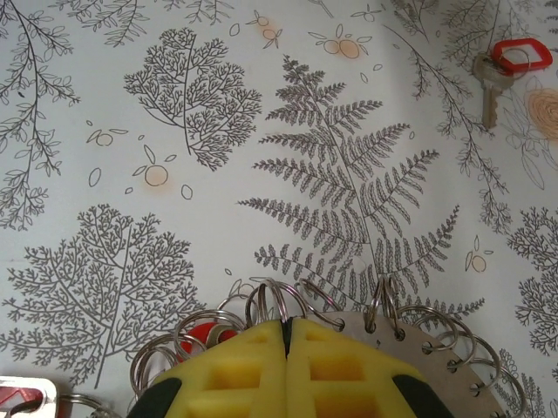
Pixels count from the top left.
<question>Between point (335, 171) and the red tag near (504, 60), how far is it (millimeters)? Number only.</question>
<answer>136</answer>
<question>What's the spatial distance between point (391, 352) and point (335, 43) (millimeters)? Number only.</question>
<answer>152</answer>
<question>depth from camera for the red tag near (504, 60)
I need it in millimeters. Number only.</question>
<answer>198</answer>
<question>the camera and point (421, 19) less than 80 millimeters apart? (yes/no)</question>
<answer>no</answer>
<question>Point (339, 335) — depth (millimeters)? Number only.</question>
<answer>79</answer>
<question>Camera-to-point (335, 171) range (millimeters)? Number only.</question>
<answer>152</answer>
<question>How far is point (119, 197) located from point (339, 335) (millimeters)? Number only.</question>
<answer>96</answer>
